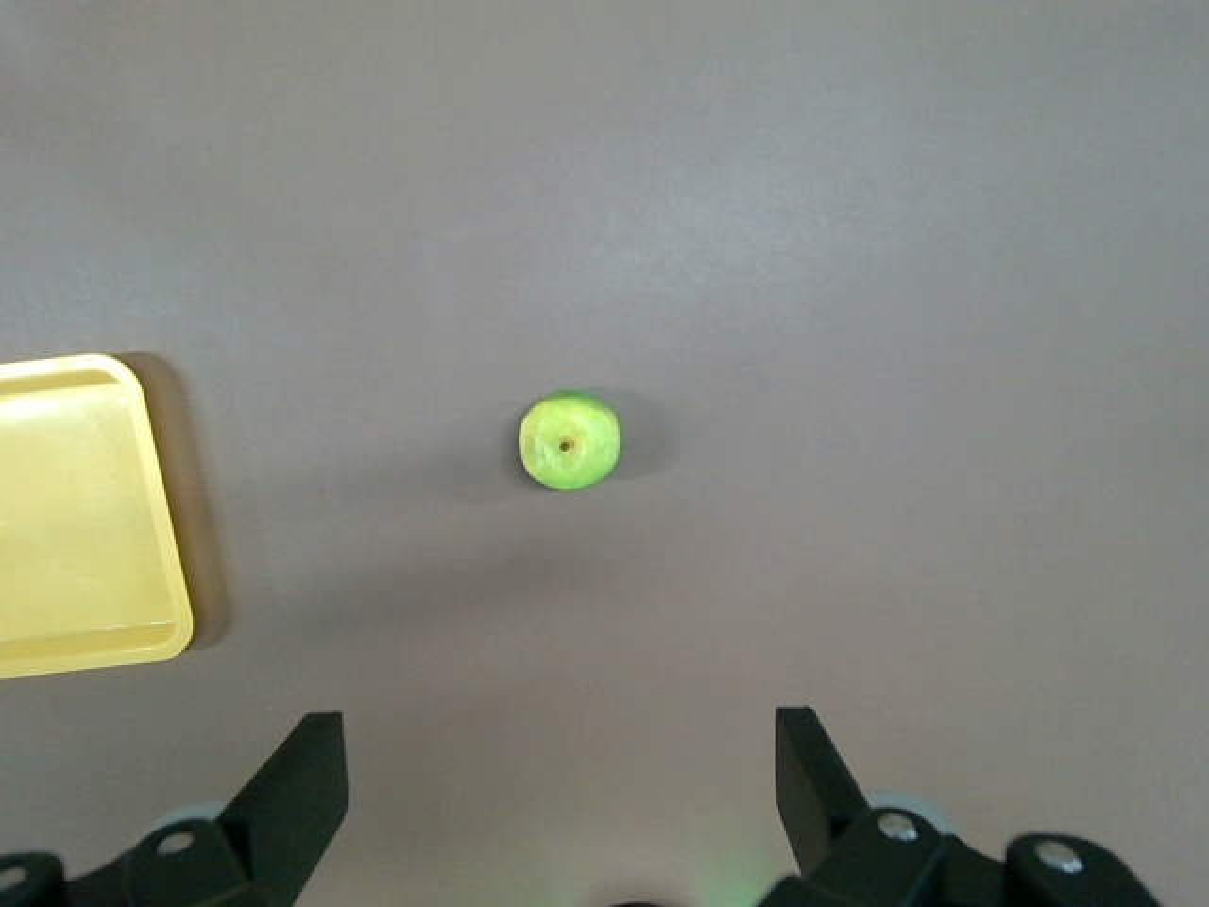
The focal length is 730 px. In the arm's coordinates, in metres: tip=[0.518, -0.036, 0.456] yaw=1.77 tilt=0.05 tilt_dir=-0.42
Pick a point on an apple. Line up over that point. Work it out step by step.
Apple: at (571, 439)
Where the gripper would land: (605, 453)
Gap right in the picture ≈ -0.025 m
Gap up in the picture ≈ 0.010 m
Picture right, in the arm's axes = (cos(yaw), sin(yaw)) = (cos(1.77), sin(1.77)) = (-0.198, 0.980)
Picture up, in the arm's axes = (-sin(yaw), cos(yaw)) = (-0.980, -0.198)
Move = gap right × picture right + gap up × picture up = -0.025 × (-0.198, 0.980) + 0.010 × (-0.980, -0.198) = (-0.005, -0.026) m
Goal = tip + move = (0.518, -0.036) + (-0.005, -0.026) = (0.513, -0.062) m
Distance to move = √((-0.005)² + (-0.026)²) = 0.026 m
Lined up before the move (within 0.02 m)? 0.026 ≥ 0.02, so no
